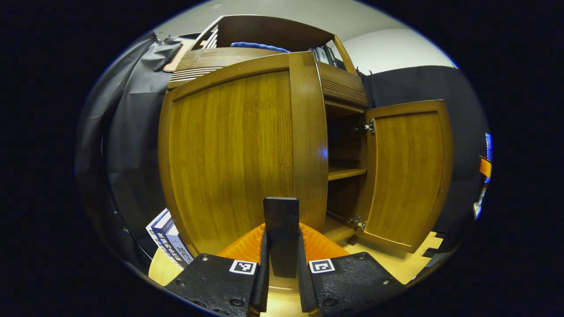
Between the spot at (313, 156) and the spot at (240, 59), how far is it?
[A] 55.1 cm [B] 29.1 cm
B
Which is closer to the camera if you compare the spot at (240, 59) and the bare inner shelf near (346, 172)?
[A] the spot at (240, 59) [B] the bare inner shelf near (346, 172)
A
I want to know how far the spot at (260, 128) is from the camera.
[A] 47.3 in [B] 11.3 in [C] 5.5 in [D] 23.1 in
C
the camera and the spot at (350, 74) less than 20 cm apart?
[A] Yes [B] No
B
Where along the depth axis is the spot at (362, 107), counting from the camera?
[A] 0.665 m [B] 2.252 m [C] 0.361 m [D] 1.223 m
C
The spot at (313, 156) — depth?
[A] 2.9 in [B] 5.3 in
B
